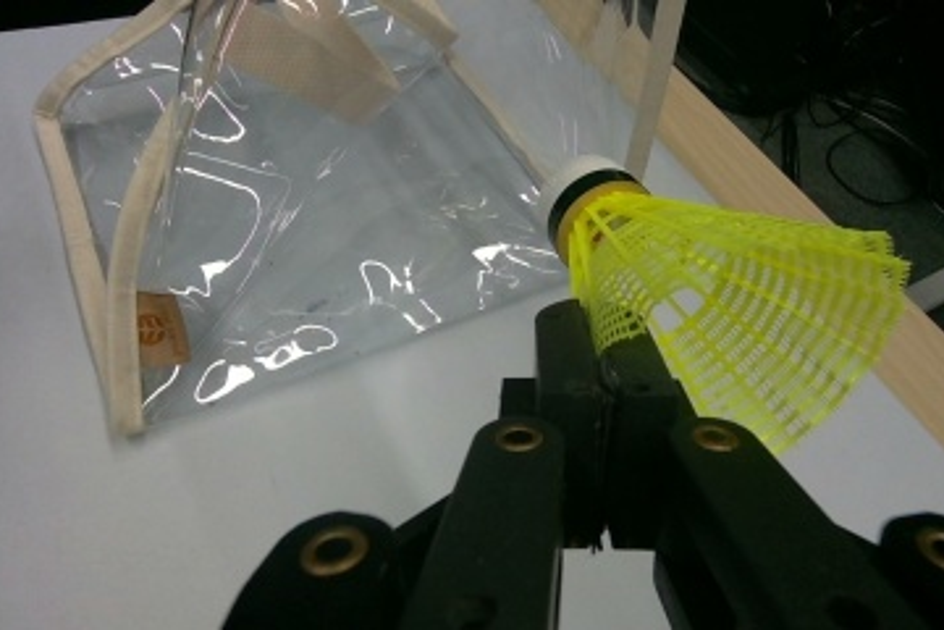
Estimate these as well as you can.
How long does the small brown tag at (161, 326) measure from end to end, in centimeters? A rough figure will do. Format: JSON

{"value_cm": 3}

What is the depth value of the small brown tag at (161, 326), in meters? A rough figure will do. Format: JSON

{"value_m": 0.23}

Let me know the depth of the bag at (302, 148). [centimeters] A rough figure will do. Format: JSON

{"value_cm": 33}

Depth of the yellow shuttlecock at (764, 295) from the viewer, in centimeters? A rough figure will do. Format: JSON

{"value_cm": 10}

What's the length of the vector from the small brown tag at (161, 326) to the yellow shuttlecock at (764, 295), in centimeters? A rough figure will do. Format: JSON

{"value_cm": 24}

